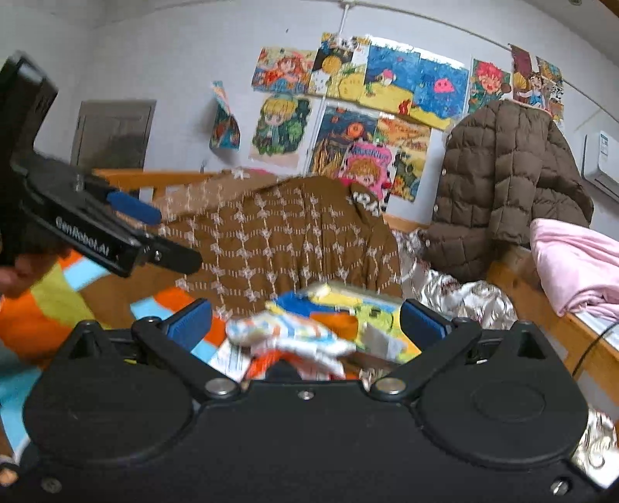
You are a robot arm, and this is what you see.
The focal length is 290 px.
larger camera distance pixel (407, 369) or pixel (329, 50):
pixel (329, 50)
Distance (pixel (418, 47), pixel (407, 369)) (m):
1.64
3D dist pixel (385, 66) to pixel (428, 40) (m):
0.32
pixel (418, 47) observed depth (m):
1.15
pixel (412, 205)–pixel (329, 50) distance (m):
0.92
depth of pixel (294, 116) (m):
1.31
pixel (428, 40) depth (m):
1.14
